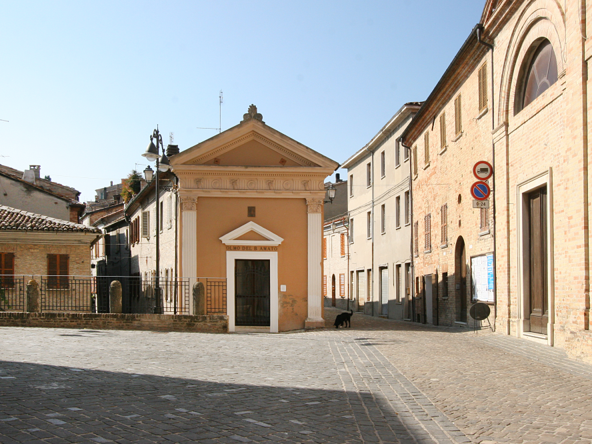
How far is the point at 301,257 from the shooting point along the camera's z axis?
20596mm

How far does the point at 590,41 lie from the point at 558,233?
368 centimetres

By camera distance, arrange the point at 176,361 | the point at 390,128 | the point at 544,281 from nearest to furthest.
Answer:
the point at 176,361 < the point at 544,281 < the point at 390,128

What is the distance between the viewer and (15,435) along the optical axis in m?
5.45

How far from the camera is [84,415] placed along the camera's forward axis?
6.32m

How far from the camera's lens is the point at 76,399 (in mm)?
7157

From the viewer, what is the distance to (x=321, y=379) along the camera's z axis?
9.25 meters

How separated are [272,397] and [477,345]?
25.6ft

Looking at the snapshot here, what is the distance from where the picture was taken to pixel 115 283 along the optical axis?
18420mm

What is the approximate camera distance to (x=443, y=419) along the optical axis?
257 inches

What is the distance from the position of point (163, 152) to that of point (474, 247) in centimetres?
1002

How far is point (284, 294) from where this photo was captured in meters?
20.5

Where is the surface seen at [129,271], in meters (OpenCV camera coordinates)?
(-10.80, 3.18, 41.15)

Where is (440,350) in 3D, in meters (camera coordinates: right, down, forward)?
(2.96, 2.63, 13.06)

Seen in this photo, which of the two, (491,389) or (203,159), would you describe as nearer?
(491,389)

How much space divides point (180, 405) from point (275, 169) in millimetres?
14040

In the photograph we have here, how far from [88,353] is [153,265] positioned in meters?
21.1

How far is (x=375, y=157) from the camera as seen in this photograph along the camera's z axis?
3532 cm

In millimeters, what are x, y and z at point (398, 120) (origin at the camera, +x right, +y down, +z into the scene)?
(4804, -4774, 29891)

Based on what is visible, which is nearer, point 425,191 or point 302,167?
point 302,167

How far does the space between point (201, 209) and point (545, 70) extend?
1100cm

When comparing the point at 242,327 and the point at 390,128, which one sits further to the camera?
the point at 390,128

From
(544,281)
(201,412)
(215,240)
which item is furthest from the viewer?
(215,240)
